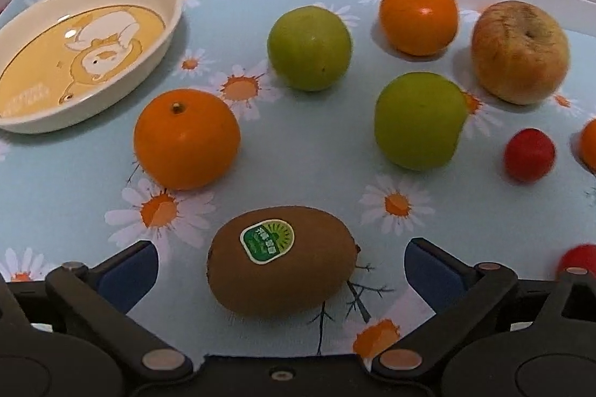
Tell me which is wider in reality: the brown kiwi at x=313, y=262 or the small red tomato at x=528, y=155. the brown kiwi
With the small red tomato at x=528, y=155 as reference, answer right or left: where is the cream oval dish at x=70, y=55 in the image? left
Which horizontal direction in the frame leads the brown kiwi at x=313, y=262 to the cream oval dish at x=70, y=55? left
